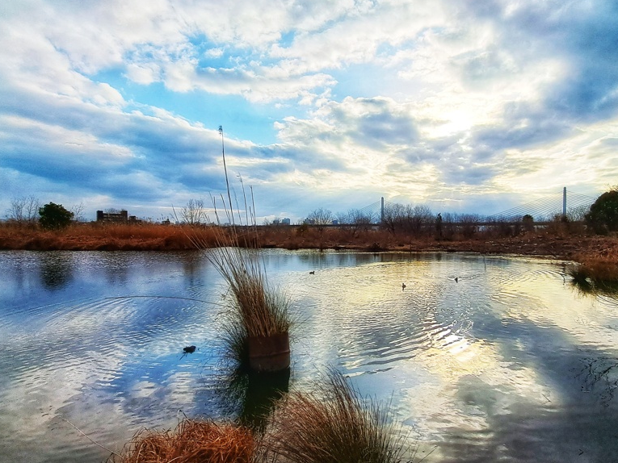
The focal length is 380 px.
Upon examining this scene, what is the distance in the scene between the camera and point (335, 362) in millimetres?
5468

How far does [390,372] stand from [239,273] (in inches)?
97.2

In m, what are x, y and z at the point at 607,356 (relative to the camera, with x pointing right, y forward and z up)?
(4.38, 5.32, -1.84)

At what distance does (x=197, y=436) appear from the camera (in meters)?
2.99

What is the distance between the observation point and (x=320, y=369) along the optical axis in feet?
17.1

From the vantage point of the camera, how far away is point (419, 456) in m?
3.11

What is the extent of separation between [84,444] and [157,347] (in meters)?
2.86

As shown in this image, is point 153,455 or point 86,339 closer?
point 153,455

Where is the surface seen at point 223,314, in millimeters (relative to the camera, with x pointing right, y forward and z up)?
(-1798, 8197, -1783)

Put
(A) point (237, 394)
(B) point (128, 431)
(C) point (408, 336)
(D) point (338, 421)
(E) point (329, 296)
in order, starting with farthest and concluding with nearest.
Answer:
(E) point (329, 296) > (C) point (408, 336) > (A) point (237, 394) > (B) point (128, 431) > (D) point (338, 421)

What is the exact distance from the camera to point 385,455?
2778mm

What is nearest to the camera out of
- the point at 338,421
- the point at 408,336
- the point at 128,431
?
the point at 338,421

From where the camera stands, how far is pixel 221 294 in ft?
33.8

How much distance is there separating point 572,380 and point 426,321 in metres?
3.16

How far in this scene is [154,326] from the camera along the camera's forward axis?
25.1 feet

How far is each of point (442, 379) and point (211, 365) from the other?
320 cm

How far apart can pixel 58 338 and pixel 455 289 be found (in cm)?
965

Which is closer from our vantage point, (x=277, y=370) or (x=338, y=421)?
(x=338, y=421)

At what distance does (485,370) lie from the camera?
197 inches

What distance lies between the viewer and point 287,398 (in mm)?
3990

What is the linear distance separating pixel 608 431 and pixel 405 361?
8.18ft

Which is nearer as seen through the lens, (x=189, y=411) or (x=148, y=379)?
(x=189, y=411)

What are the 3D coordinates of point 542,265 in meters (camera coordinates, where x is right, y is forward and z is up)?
(11.10, 17.55, -1.67)
